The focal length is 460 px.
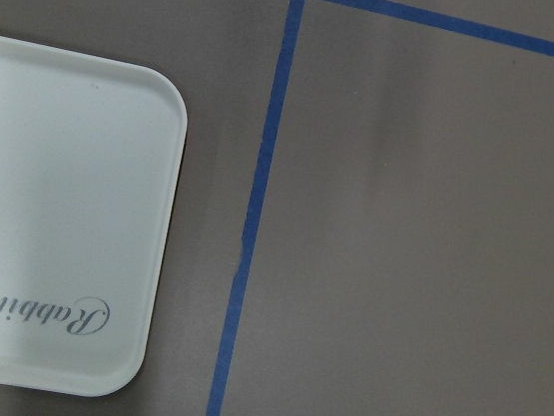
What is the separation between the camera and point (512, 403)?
359mm

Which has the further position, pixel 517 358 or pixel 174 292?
pixel 517 358

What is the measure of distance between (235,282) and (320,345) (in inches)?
3.11

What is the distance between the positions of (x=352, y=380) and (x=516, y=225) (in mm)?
169

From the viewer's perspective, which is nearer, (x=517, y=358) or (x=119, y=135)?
(x=119, y=135)

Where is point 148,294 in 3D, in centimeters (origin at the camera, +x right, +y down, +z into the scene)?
(-9.0, 6.0, 32.4)

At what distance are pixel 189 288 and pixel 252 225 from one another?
63 millimetres

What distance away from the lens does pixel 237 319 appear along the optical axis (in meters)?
0.333

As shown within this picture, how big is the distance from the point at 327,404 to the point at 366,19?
28.1cm

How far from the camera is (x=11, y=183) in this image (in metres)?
0.310

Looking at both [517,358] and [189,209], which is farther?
[517,358]

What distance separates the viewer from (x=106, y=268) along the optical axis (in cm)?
32.0

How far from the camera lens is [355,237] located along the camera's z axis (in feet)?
1.101

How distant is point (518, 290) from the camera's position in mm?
351

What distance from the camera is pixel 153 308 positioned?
1.073 ft

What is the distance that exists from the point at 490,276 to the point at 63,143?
32.2cm

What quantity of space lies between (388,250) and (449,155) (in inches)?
3.25

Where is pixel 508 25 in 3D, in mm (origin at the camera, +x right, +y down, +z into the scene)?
(169, -133, 331)

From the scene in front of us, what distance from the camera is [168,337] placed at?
0.330 metres

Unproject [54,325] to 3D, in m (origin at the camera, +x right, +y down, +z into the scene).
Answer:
(-0.154, 0.081, 0.321)

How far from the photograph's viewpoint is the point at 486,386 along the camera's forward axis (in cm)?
35.5
